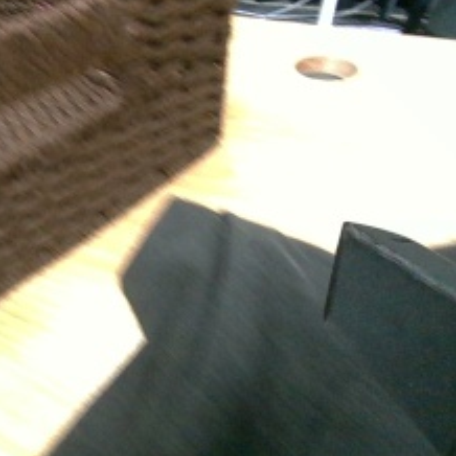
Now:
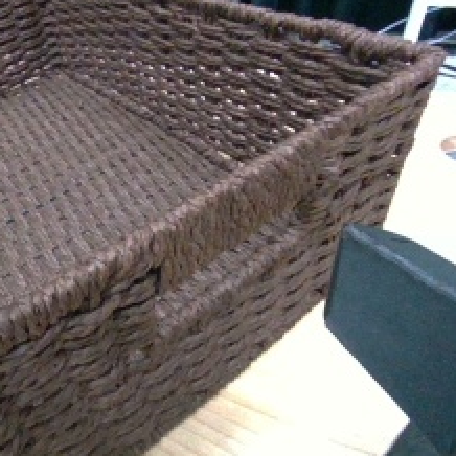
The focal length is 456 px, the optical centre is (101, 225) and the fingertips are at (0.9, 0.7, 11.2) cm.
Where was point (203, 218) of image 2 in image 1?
out of view
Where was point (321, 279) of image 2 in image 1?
[160, 158]
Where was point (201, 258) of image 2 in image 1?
[4, 95]
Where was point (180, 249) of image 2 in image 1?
out of view
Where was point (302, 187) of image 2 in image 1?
[102, 43]
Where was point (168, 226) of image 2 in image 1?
out of view
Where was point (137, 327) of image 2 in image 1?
out of view
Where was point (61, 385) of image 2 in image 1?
out of view
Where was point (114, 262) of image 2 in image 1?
out of view
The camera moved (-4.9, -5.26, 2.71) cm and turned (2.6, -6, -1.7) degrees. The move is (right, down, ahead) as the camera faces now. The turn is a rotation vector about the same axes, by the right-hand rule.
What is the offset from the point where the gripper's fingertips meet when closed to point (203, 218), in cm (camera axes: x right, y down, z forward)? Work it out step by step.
Match in image 1: out of view, so can't triangulate
Depth by eye ≈ 14.4 cm
Right of the camera = (x - centre x) × depth / focal length = (203 - 101) × 14.4 / 456 = 3.2 cm
Down from the camera = (y - centre y) × depth / focal length = (218 - 225) × 14.4 / 456 = -0.2 cm
From the fingertips = (right, down, depth) - fingertips = (3.2, -0.2, 14.4) - (0.9, 0.7, 11.2) = (2.3, -0.9, 3.2) cm
Is that point where the fingertips would close? no
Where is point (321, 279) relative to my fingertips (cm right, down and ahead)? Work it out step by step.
Match in image 1: (160, 158)
Lens distortion: small
With the camera's turn undone = (160, 158) rotated by (-2.6, 6, 1.7) degrees = (211, 180)
Shift in x = 211 - 321 = -110 px
Pixels from centre = 211 - 101 = 110 px
Depth = (focal length × move right - pixels from centre × move ahead) / shift = (456 × (-4.9) - 110 × 2.71) / (-110) = (-2234.4 - 298.1) / (-110) = -2532.5 / (-110) = 23.0 cm
Right of the camera = (x - centre x) × depth / focal length = (321 - 101) × 23.0 / 456 = 11.1 cm
Down from the camera = (y - centre y) × depth / focal length = (279 - 225) × 23.0 / 456 = 2.7 cm
From the fingertips = (right, down, depth) - fingertips = (11.1, 2.7, 23.0) - (0.9, 0.7, 11.2) = (10.2, 2.0, 11.8) cm
Is that point where the fingertips would close? no
